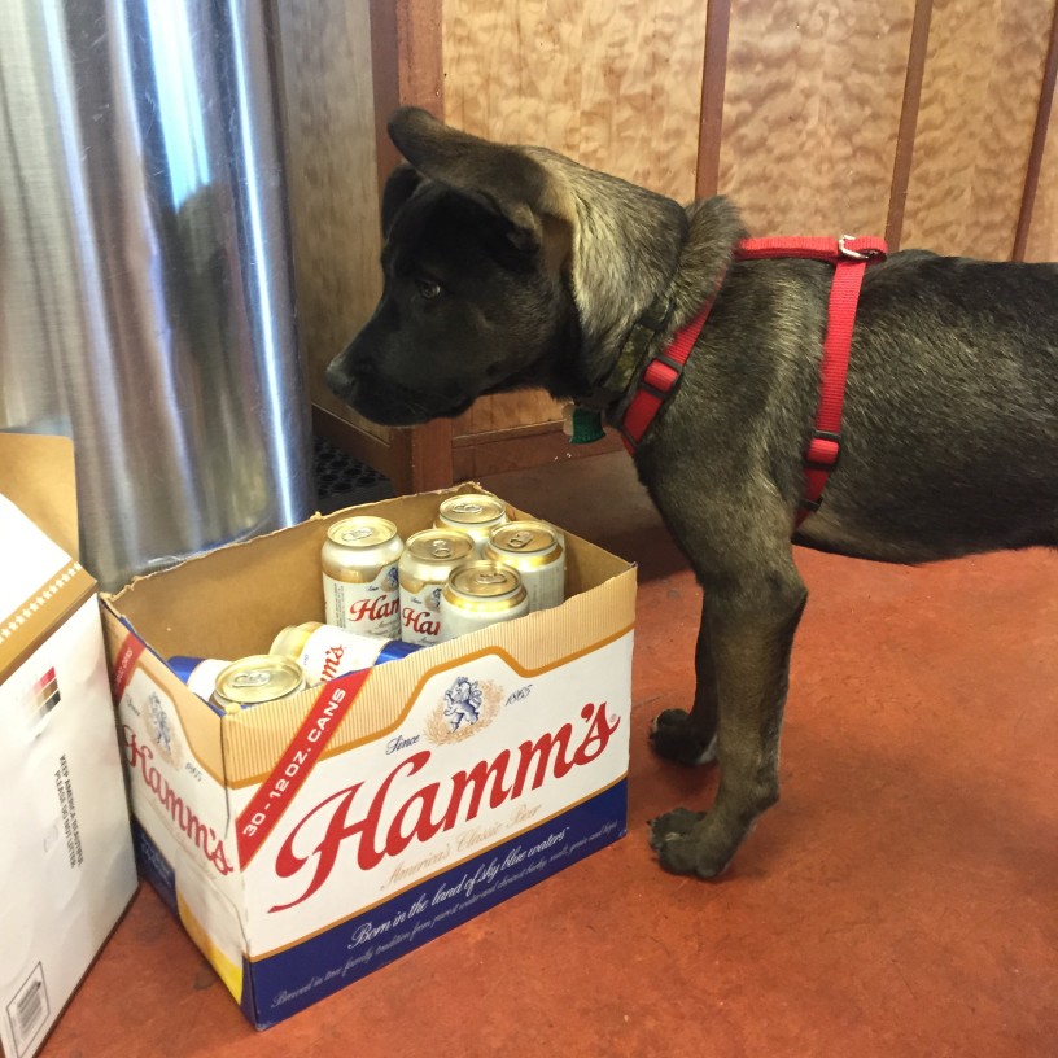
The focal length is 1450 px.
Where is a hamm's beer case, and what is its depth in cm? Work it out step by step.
Pixel: (364, 764)
Endpoints: (135, 811), (629, 709)
Size in the image = √((629 - 135)² + (811 - 709)²) = 504 px
Physical size ≈ 34.6 cm
Distance from the camera = focal length × physical size / size in the image = 1450 × 34.6 / 504 = 99.5 cm
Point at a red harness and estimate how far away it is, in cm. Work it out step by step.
Pixel: (830, 363)
Endpoints: (630, 451), (887, 249)
Size in the image = √((887 - 630)² + (451 - 249)²) = 327 px
Physical size ≈ 23.4 cm
Distance from the camera = focal length × physical size / size in the image = 1450 × 23.4 / 327 = 103.8 cm
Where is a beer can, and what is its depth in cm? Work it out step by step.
Pixel: (335, 650)
Endpoints: (271, 646), (418, 648)
Size in the image = √((418 - 271)² + (648 - 646)²) = 147 px
Physical size ≈ 10.8 cm
Distance from the camera = focal length × physical size / size in the image = 1450 × 10.8 / 147 = 106.5 cm
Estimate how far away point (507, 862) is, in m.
1.059
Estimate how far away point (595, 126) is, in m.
1.358
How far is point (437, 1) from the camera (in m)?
1.220
